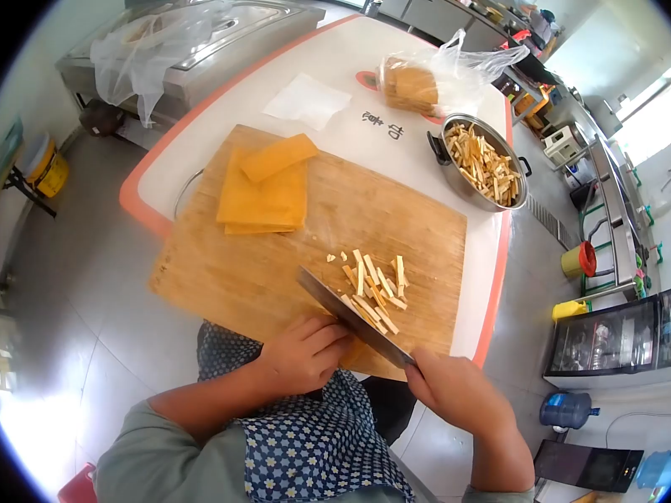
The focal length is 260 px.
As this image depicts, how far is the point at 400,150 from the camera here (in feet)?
1.720

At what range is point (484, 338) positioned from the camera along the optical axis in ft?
1.411

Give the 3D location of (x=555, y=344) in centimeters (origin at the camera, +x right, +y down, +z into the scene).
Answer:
(159.2, 68.1, 128.4)

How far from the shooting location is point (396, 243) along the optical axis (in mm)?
418

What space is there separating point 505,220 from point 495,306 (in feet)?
0.745

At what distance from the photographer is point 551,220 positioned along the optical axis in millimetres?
1831

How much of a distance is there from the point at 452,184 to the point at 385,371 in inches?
15.81

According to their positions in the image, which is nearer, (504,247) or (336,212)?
(336,212)

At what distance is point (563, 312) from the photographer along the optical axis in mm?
1388

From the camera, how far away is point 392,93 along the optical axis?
1.719ft

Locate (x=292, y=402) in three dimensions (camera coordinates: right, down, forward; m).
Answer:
(-0.067, 0.219, 0.328)

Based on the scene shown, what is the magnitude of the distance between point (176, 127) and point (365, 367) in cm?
58.7

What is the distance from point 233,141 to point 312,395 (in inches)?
19.33

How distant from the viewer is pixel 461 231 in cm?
45.6

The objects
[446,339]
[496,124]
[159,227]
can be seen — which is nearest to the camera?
[159,227]

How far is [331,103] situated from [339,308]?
44.0 cm

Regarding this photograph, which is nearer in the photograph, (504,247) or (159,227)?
(159,227)

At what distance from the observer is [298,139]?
41.5 cm

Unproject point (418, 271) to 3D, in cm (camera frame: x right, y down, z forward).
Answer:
(13.7, 3.2, 41.0)

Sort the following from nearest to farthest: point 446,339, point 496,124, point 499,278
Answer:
point 446,339 < point 499,278 < point 496,124

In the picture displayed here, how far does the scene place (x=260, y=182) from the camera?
1.232ft

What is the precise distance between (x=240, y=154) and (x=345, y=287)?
0.899 feet
